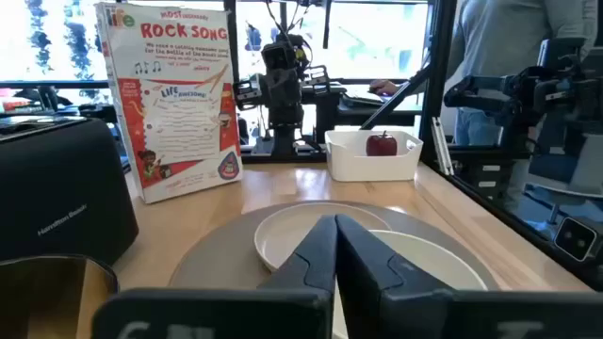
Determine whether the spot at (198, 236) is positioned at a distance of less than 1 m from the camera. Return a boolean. True
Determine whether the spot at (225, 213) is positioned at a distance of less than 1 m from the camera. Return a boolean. True
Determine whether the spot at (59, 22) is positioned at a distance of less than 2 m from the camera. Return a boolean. False
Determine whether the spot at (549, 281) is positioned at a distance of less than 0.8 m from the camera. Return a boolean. True
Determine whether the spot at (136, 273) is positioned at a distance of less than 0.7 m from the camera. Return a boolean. True
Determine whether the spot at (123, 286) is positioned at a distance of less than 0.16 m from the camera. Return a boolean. False
